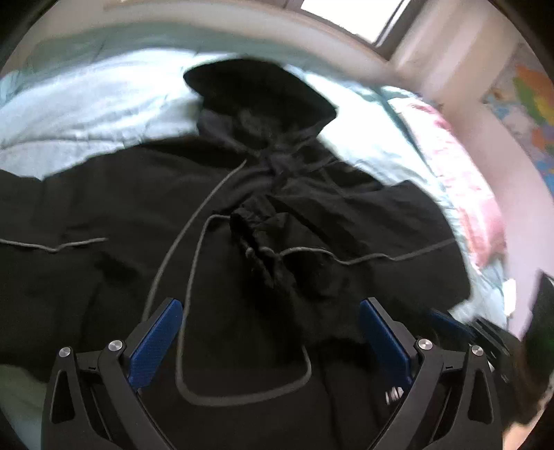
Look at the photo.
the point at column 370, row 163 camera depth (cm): 42.1
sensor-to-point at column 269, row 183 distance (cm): 26.0
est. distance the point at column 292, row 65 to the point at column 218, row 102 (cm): 52.0
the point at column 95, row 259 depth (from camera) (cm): 13.5
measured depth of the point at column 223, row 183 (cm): 23.3
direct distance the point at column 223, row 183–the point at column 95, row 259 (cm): 15.8
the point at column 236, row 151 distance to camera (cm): 25.8
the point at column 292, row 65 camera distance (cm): 58.1
